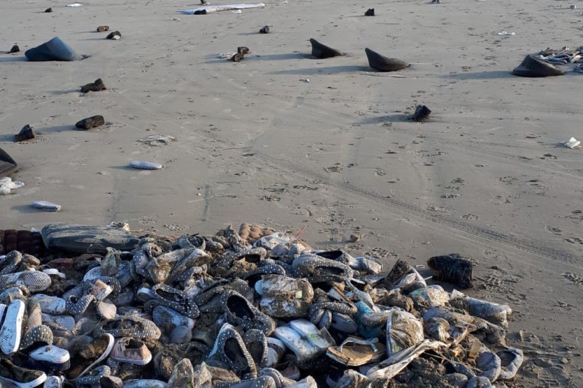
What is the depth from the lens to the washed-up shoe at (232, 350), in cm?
289.3
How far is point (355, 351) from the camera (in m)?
2.939
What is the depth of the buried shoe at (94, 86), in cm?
805.5
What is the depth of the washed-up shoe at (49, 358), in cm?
285.5
